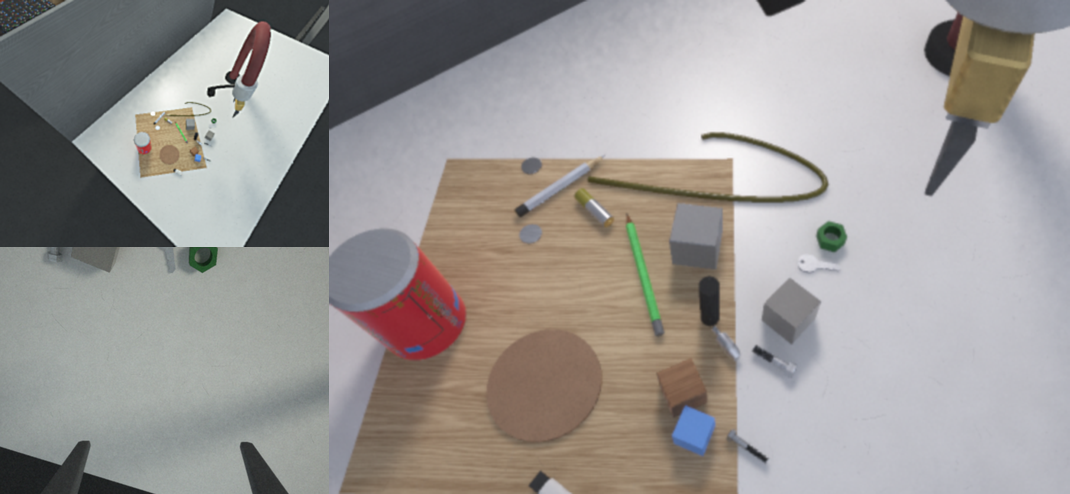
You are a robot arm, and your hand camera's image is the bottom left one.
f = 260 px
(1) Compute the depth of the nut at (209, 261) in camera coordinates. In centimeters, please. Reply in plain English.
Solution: The nut at (209, 261) appears at a camera distance of 26.1 cm.
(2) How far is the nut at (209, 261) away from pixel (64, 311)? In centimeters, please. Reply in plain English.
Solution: Measured point to point, the nut at (209, 261) and pixel (64, 311) are 16.7 cm apart.
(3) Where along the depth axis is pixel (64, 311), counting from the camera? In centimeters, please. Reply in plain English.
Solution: From the viewpoint of this photo, pixel (64, 311) is 29.9 cm away.
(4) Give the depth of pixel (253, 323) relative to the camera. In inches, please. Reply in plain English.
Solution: Pixel (253, 323) is at a depth of 12.2 in.
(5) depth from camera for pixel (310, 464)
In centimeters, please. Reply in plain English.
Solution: From the viewpoint of this photo, pixel (310, 464) is 46.5 cm away.
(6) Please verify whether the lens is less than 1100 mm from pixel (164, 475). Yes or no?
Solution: yes
